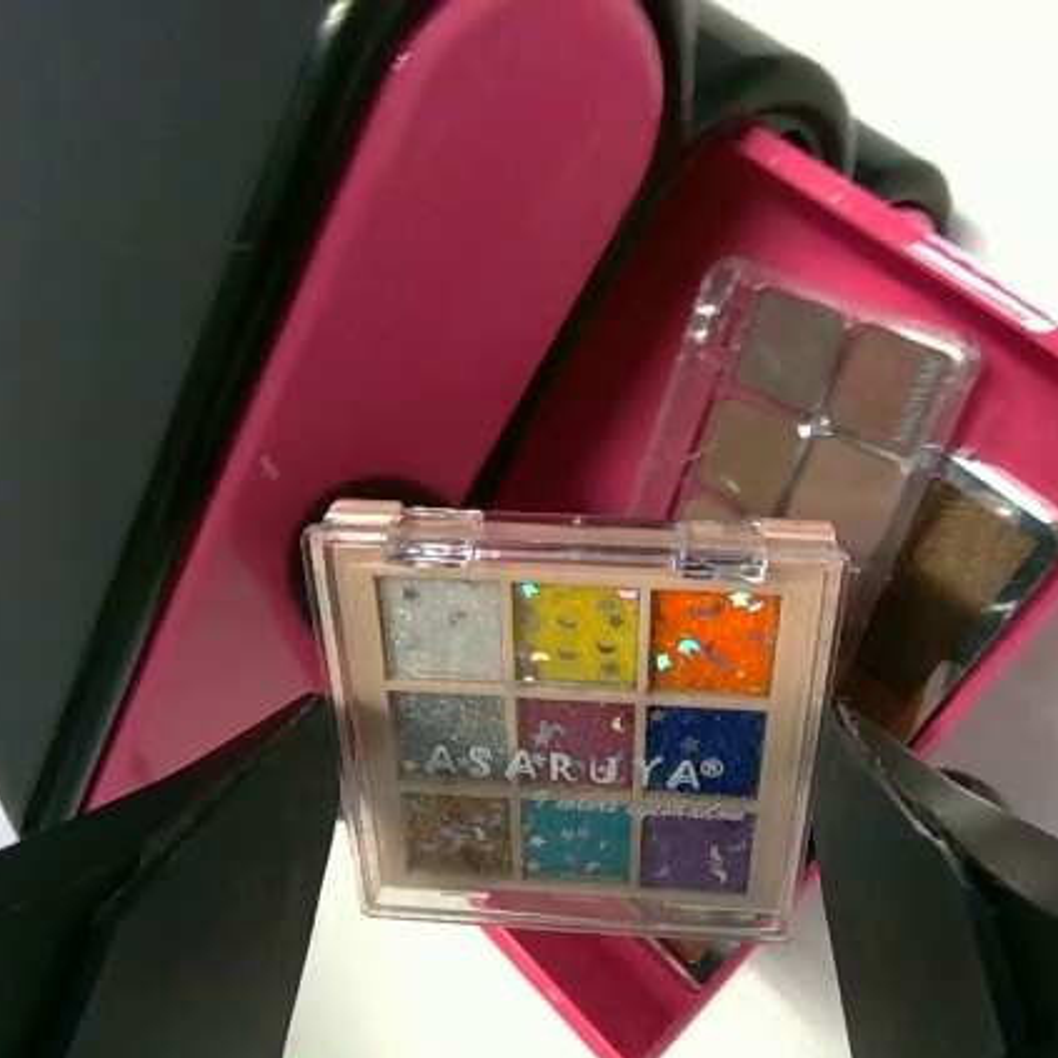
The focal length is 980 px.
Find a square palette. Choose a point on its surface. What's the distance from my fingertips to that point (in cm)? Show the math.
Where the fingertips would meet: at (579, 724), depth ≈ 14.9 cm
Square palette: at (579, 701), depth ≈ 14.1 cm
Forward = object depth − fingertip depth = 14.1 − 14.9 = -0.8 cm
Right of the fingertips ≈ 0.0 cm
Down from the fingertips ≈ -0.4 cm
Distance = √(forward² + right² + down²) = √((-0.8)² + 0.0² + (-0.4)²) = 0.9 cm
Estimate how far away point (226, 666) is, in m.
0.168
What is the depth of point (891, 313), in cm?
16.9
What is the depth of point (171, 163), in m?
0.131
